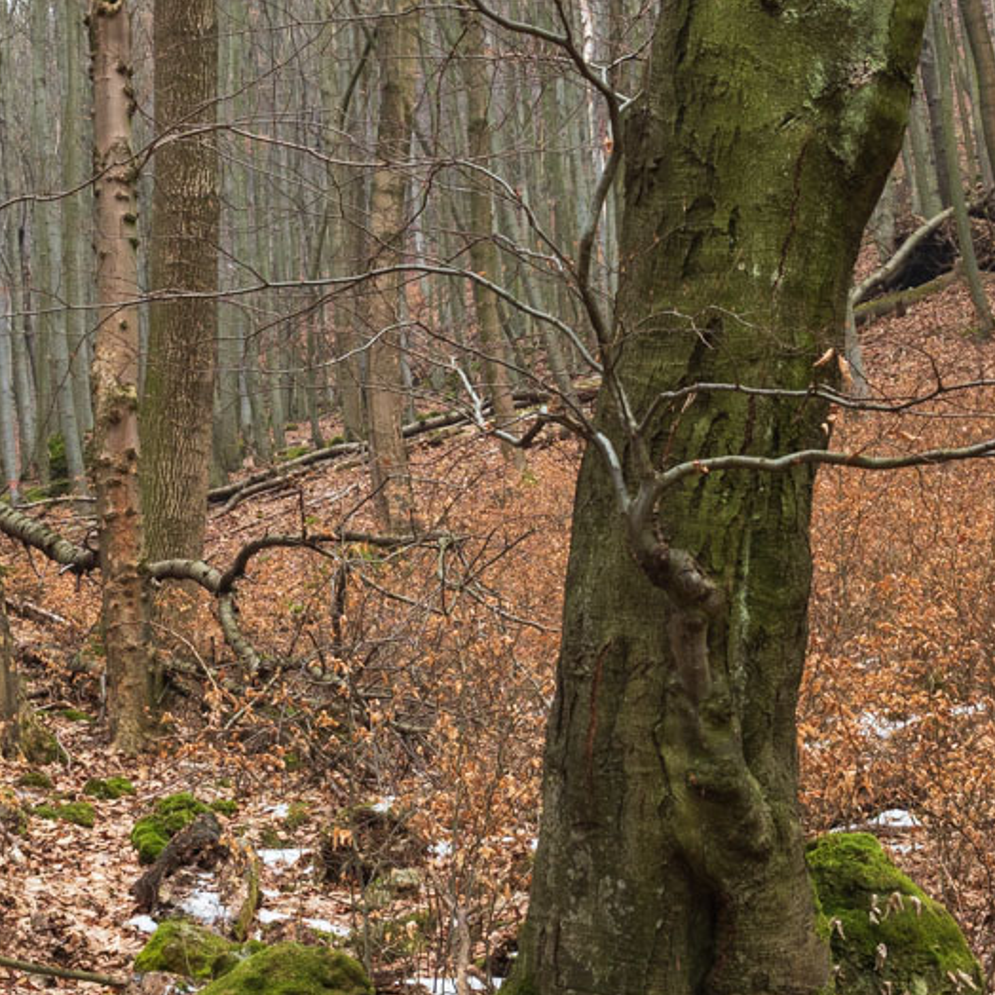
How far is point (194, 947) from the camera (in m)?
5.492
